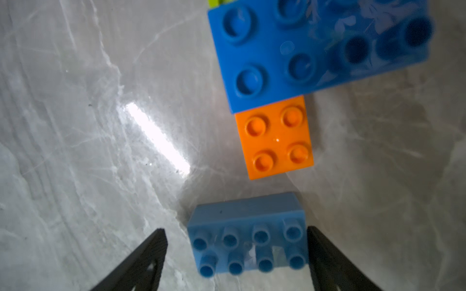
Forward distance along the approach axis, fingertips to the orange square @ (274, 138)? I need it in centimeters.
1.0 centimeters
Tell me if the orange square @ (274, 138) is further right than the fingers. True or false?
true
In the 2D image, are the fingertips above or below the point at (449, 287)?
above
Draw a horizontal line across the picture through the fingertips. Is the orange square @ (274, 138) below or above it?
above
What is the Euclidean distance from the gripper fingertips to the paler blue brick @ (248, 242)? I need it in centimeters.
1.2 centimeters
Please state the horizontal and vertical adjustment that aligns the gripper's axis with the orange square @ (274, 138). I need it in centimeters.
right: 2.0 centimeters, up: 5.5 centimeters
